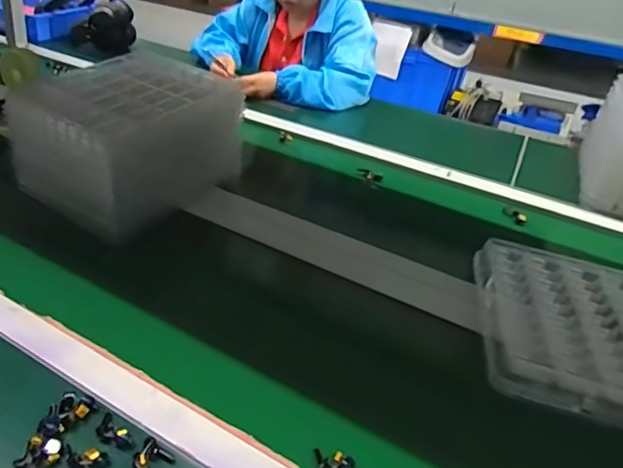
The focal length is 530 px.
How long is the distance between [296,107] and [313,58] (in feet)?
0.62

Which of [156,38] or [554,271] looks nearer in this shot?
[554,271]

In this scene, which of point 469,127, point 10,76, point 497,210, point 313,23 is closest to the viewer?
point 10,76

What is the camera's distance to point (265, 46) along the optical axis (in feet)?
4.68

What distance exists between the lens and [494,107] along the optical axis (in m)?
2.65

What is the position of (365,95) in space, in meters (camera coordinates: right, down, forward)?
(0.121, -0.337, 1.287)

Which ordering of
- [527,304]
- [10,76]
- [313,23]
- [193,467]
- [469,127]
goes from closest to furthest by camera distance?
[193,467] → [527,304] → [10,76] → [313,23] → [469,127]

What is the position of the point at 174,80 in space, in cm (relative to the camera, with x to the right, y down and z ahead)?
(-22.0, -24.7, 80.9)

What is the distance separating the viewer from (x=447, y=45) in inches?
102.43

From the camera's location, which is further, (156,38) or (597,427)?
(156,38)

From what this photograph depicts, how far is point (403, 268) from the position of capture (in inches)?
36.94

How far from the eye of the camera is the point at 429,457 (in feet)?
3.00

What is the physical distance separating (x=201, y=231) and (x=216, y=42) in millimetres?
709

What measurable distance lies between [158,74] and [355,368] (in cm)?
59.3

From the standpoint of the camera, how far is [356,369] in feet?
3.11

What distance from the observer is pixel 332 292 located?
943 millimetres

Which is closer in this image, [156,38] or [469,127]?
[156,38]

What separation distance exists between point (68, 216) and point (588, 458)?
2.652 feet

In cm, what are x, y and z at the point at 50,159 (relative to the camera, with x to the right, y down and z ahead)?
(-37.2, -10.6, 69.8)

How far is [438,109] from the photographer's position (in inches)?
105.42

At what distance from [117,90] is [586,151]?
0.91 meters

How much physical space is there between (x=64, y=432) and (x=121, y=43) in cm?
114.2

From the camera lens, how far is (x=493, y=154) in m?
1.59
